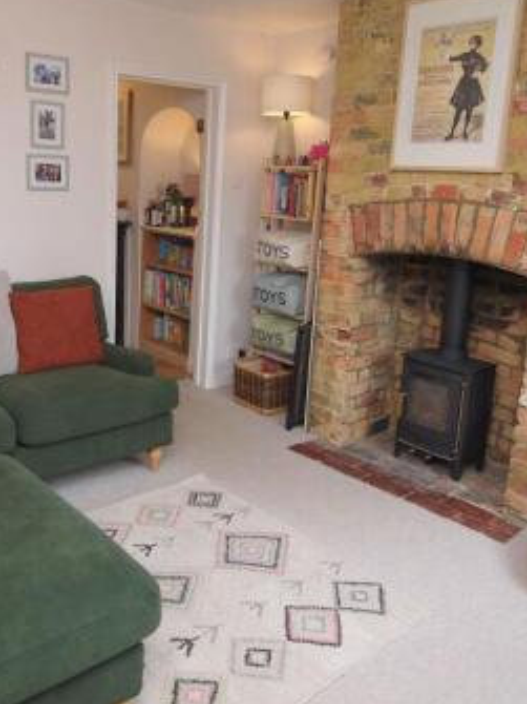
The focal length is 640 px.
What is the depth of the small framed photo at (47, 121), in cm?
318.0
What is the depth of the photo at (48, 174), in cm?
322.7
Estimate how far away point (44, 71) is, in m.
3.13
